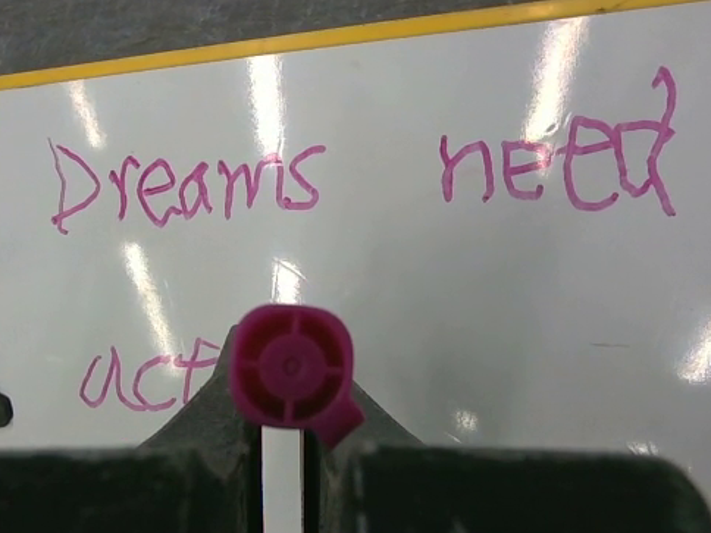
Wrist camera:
<question>In photo terms, if a rope tied to the board at pixel x=519, y=200 is pulled rightwards, does the board at pixel x=519, y=200 move toward the centre or away from the centre?</question>
<answer>away from the centre</answer>
<question>If one sentence says the board at pixel x=519, y=200 is not left of centre and another says the board at pixel x=519, y=200 is not right of centre, which sentence is wrong, the second or the first?</question>
<answer>the second</answer>
